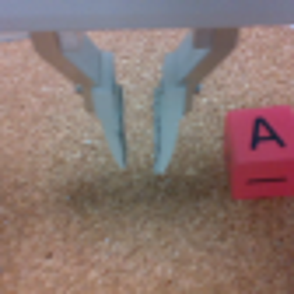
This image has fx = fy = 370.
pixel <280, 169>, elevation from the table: 2.6 centimeters
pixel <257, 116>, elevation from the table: 3.4 centimeters
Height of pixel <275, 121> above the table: 3.5 centimeters
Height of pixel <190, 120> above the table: 0.0 centimeters
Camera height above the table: 17.9 centimeters
